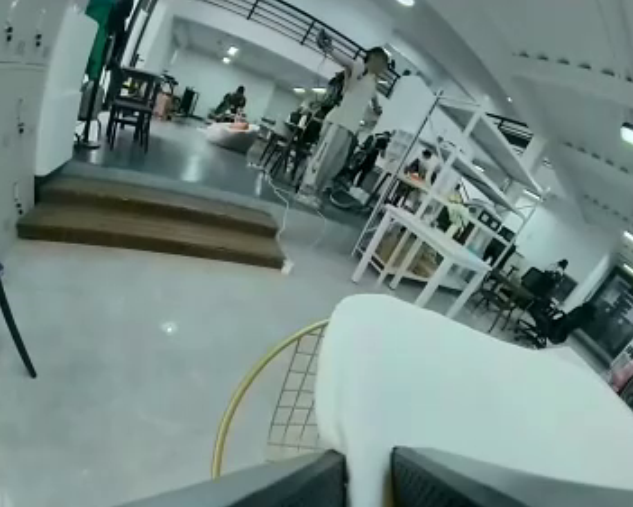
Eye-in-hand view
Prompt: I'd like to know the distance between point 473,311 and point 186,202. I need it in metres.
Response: 3.540m

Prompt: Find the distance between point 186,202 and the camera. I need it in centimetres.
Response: 205.1cm

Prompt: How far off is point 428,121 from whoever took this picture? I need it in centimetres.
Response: 259.2cm

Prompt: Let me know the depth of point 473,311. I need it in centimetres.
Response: 330.1cm

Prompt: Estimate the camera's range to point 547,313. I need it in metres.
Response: 3.086m

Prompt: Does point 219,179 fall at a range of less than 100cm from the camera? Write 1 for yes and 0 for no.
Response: 0

